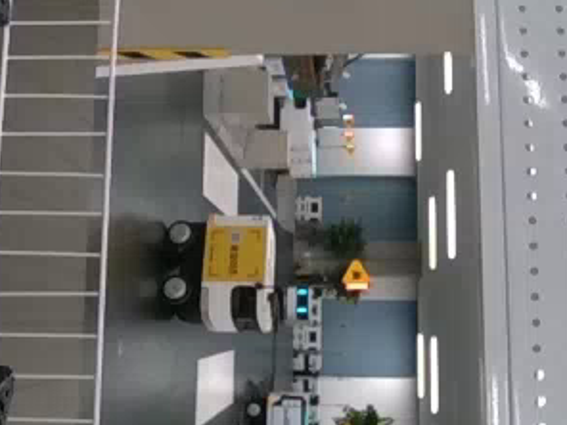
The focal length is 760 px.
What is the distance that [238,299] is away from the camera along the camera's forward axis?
4752 mm

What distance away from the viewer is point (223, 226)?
4.853 meters

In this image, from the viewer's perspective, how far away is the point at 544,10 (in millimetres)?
499

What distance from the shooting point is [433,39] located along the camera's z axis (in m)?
2.213

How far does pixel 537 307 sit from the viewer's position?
0.473m

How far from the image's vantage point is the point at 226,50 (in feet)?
7.732
